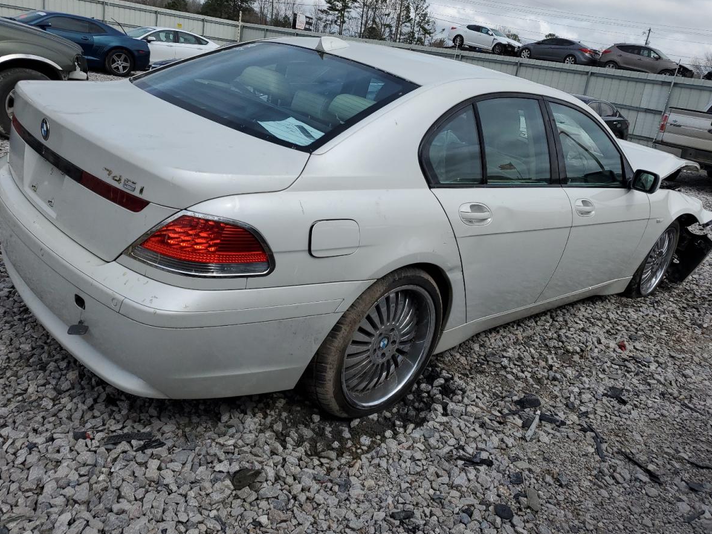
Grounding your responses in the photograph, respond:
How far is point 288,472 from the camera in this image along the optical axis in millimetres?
2455

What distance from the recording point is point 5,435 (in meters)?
2.38

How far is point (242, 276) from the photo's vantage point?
6.89 ft

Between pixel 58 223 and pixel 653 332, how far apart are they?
4.01m

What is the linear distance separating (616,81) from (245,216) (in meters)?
21.3

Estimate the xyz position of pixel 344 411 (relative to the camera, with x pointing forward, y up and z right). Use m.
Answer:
(2.73, -0.64, -0.05)

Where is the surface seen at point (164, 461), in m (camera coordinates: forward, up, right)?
(2.40, -0.76, -0.75)

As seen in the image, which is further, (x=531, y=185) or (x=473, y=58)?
(x=473, y=58)

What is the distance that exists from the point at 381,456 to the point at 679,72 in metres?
29.3

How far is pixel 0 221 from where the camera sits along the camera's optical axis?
2702 mm

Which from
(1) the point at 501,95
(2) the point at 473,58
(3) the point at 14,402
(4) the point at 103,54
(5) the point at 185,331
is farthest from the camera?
(2) the point at 473,58

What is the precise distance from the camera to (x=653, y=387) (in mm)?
3687

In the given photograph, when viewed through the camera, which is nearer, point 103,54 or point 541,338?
point 541,338

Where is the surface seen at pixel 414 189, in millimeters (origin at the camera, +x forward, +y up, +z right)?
(2615, 331, 249)

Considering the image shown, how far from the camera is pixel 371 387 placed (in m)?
2.89

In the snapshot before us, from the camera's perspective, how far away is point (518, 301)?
3.48 metres

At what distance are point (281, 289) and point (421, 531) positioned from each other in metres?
1.05

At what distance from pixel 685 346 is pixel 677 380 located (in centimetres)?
65

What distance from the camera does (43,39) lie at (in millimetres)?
6773

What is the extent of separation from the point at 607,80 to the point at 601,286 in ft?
62.0

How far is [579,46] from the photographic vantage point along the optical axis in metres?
26.6

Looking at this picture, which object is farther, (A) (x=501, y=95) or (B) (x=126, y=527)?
(A) (x=501, y=95)

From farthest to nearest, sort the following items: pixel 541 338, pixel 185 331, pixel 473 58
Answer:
pixel 473 58 → pixel 541 338 → pixel 185 331
